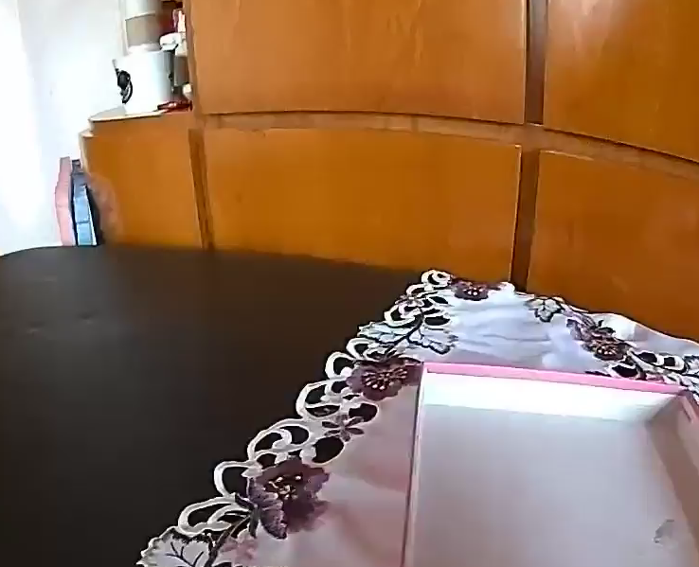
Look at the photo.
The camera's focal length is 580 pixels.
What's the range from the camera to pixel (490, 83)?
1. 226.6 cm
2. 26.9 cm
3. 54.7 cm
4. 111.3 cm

3

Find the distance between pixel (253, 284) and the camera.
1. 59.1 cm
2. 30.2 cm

1

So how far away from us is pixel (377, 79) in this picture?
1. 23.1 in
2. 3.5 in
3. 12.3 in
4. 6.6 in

1

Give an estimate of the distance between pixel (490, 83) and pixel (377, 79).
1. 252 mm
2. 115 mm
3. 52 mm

2

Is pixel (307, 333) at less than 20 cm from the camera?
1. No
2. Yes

1

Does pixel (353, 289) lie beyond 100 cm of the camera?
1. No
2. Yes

1

